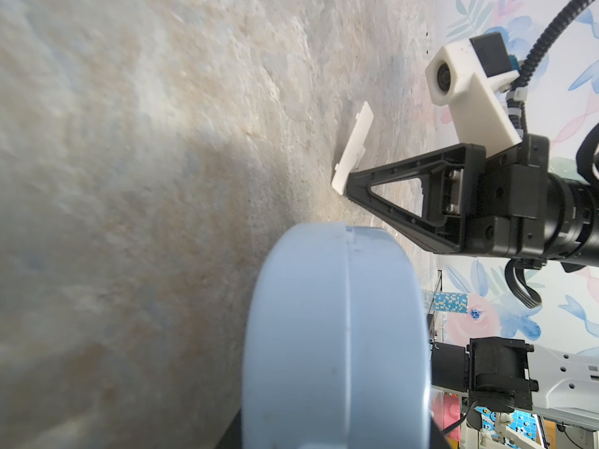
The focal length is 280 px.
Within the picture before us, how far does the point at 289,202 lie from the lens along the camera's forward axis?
0.139m

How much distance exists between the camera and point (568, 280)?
537mm

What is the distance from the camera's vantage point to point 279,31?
0.132 meters

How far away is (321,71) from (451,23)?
0.650m

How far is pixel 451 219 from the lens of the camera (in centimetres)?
16.7

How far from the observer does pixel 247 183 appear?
4.56 inches

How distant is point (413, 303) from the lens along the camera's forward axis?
66 millimetres

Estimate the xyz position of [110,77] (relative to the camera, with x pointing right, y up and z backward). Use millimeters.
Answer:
(-47, 35, -77)

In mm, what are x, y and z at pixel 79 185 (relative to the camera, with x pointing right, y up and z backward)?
(-50, 8, -72)

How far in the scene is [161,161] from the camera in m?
0.087

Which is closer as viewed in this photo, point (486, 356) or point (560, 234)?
point (560, 234)

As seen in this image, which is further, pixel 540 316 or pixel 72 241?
pixel 540 316

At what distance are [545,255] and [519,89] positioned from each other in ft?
0.355

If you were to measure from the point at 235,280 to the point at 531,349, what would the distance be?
439 millimetres

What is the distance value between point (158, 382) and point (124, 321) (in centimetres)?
2.1

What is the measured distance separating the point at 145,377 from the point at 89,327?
0.069 ft

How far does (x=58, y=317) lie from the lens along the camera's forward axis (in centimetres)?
6.9

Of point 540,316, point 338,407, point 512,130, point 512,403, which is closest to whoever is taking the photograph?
point 338,407

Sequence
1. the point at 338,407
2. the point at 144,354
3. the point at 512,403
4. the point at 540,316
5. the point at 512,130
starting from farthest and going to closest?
the point at 540,316 → the point at 512,403 → the point at 512,130 → the point at 144,354 → the point at 338,407

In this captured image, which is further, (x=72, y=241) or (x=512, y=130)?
(x=512, y=130)

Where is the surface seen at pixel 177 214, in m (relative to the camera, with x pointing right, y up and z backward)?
(-0.037, 0.003, -0.091)

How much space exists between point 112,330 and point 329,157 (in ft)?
0.438

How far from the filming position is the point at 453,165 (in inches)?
6.50
